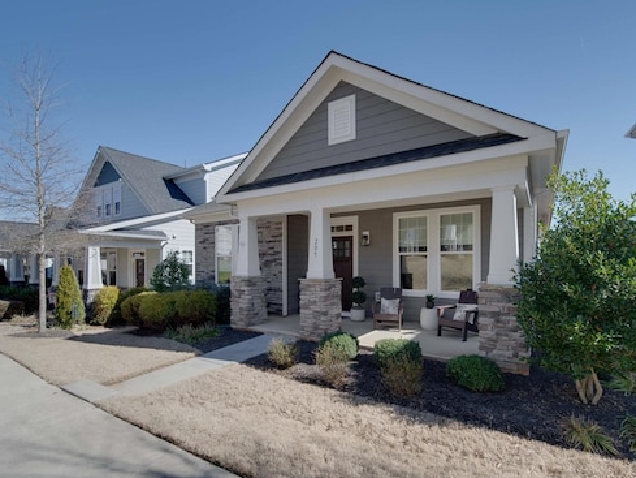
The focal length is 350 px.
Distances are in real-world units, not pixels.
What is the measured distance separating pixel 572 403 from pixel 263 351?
5.30 metres

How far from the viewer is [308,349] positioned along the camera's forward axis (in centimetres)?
689

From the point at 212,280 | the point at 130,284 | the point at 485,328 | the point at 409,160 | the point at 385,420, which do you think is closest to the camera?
the point at 385,420

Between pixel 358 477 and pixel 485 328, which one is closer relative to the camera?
pixel 358 477

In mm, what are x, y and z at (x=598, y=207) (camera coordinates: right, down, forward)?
(3641, -395, 4416)

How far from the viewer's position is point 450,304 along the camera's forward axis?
8557 millimetres

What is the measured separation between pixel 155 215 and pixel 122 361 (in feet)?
37.1

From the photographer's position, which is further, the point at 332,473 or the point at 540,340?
the point at 540,340

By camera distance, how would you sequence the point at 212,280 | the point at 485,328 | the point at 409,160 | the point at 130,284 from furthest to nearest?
the point at 130,284
the point at 212,280
the point at 409,160
the point at 485,328

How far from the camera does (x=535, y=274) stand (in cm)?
464

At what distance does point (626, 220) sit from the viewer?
4.25m

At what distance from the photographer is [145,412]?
4.49 metres

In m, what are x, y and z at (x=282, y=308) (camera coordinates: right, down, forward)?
(-1.08, 2.19, 10.83)

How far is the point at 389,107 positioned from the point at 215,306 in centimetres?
689

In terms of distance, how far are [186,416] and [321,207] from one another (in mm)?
4814

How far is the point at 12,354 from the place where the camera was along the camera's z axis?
7.62m

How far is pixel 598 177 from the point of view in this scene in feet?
15.1

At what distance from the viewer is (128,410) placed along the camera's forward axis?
4.54 metres

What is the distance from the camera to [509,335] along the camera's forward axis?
525 cm

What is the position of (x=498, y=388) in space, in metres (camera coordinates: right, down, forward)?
(2.54, 2.10, 4.64)

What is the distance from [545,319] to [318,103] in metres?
6.79

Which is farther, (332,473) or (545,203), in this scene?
(545,203)

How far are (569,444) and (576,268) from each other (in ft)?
6.82
